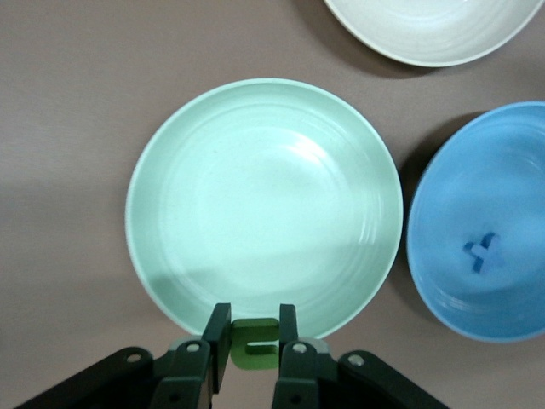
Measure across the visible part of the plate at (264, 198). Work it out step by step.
Physical size ≈ 19.7 cm
Edge pixels: (127, 202), (401, 210)
Apparent size = √((401 - 127)² + (210 - 202)²) = 274 px
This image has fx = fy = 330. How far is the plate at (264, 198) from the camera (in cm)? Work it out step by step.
Distance from the camera = focal length × physical size / apparent size = 330 × 19.7 / 274 = 23.7 cm
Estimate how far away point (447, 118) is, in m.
0.27
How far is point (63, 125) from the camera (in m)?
0.23
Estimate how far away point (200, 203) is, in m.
0.25
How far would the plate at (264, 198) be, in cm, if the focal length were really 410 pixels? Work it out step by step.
Distance from the camera = focal length × physical size / apparent size = 410 × 19.7 / 274 = 29.5 cm
